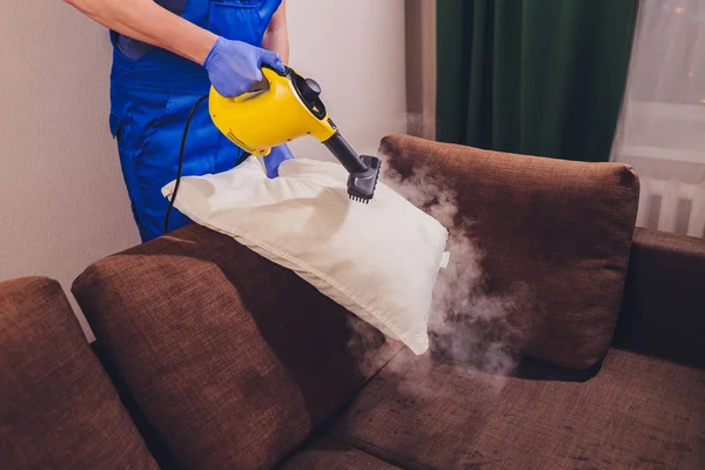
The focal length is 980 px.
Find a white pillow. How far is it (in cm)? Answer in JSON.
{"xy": [329, 237], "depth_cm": 205.9}
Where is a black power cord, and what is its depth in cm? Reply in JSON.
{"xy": [181, 161], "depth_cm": 214.3}
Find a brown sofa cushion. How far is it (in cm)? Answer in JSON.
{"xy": [543, 237], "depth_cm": 235.8}
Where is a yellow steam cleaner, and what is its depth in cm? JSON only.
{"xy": [282, 125], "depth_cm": 198.3}
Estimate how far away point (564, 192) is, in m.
2.331
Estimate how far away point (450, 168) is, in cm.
246.6
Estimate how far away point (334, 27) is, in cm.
301.2
